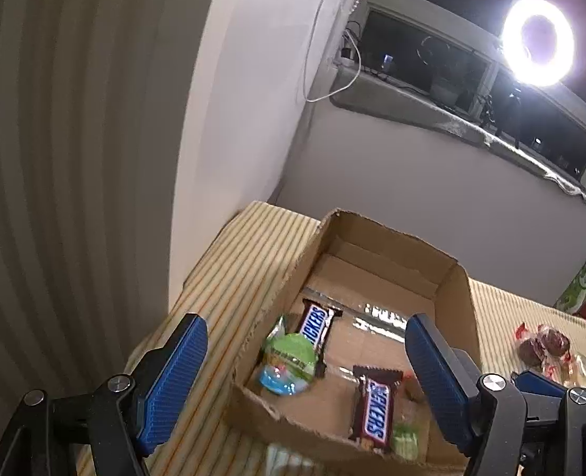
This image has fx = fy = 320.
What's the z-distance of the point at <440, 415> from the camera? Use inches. Around 3.1 inches
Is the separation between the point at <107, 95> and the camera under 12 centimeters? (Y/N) N
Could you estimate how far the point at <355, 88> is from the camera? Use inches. Around 28.1 inches
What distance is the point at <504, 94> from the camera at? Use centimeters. Around 122.9 centimeters
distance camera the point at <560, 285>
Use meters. Around 0.870 meters
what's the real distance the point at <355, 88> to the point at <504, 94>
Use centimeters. Around 108.7 centimeters
